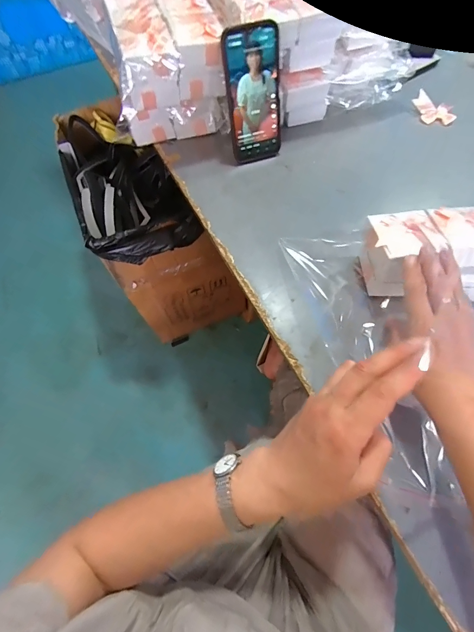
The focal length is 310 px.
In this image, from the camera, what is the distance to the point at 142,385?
1158 mm

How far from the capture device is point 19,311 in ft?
4.582

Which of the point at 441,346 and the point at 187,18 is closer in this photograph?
the point at 441,346

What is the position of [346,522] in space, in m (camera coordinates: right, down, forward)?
(0.139, 0.262, 0.393)

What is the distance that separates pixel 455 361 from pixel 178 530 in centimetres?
28.2

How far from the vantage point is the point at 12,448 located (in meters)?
1.137

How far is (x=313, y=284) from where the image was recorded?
41.6 centimetres

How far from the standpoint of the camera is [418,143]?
0.540 metres

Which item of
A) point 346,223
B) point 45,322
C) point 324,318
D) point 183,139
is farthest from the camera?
point 45,322

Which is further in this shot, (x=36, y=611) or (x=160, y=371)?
(x=160, y=371)

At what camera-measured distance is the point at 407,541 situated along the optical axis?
29.7cm

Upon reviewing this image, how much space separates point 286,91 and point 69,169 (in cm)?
59.1

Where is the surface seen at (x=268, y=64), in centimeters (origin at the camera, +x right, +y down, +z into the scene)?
(4.5, -35.4, 43.6)

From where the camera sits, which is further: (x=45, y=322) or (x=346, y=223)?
(x=45, y=322)

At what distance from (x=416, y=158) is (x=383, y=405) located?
0.501 meters

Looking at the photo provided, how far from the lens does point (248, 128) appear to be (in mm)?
489

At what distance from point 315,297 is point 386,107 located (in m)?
0.429

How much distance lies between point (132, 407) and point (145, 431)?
0.338 feet

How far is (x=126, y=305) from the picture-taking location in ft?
3.987

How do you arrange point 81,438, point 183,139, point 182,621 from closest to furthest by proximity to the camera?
1. point 182,621
2. point 183,139
3. point 81,438

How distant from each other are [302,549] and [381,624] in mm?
104

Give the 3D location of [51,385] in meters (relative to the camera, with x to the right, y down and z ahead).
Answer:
(-0.733, 0.274, 1.226)

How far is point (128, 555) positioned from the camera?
0.251 metres
